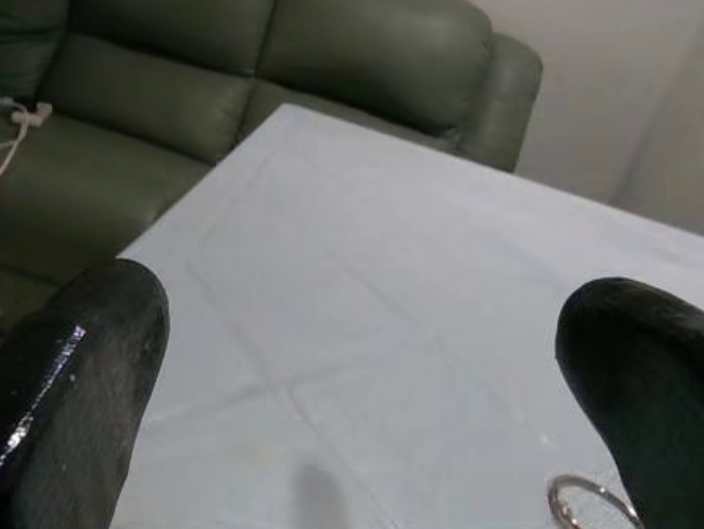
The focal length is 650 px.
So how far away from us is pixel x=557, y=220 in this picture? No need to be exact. ~29in
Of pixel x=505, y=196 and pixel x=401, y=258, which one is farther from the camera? pixel x=505, y=196
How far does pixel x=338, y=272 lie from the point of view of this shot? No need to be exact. ~16in
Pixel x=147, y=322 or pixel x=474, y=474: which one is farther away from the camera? pixel x=474, y=474
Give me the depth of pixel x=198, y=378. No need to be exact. ~10in
